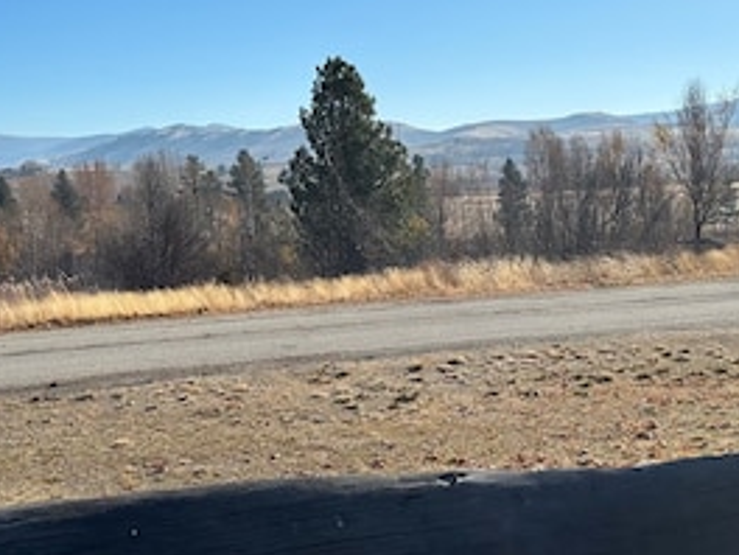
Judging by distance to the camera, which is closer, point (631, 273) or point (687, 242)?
point (631, 273)

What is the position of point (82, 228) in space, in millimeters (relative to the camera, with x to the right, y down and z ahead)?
(-13848, -2388, 57528)

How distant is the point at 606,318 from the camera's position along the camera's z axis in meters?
18.0

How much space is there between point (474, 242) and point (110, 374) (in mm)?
31733

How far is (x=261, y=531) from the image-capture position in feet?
6.15

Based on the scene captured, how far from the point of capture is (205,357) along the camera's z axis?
610 inches

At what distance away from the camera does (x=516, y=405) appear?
35.3ft

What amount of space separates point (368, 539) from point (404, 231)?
37.8 m

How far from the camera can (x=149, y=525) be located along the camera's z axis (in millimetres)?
1852

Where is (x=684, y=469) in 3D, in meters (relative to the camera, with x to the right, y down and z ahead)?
(0.55, 0.33, 2.12)

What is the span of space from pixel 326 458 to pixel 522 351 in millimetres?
6251

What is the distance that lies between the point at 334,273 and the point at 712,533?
36286 mm

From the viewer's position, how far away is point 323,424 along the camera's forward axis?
10212mm

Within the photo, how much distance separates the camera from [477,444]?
29.2ft

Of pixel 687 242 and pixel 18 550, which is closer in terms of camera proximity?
pixel 18 550

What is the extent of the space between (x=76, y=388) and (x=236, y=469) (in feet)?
18.0

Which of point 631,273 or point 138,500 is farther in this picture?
point 631,273

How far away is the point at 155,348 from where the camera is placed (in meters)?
16.8

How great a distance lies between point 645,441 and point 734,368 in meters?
4.35

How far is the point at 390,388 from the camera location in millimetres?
12250

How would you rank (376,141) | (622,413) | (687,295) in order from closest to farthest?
1. (622,413)
2. (687,295)
3. (376,141)

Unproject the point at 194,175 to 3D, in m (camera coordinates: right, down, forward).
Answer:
(-7.44, -4.36, 50.54)

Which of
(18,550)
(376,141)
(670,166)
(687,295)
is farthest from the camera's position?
(670,166)
